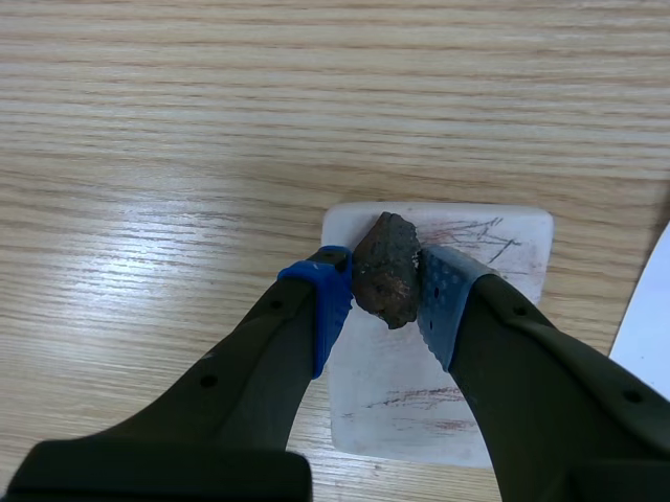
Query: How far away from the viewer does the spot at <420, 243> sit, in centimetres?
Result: Approximately 11.8 centimetres.
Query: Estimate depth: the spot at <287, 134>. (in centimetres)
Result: Approximately 11.7 centimetres.
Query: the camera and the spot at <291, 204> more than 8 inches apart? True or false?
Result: False.
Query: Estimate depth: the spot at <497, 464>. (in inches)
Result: Around 3.8 inches.
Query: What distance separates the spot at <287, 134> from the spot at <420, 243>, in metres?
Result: About 0.049 metres.
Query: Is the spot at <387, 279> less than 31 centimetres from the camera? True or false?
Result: True.
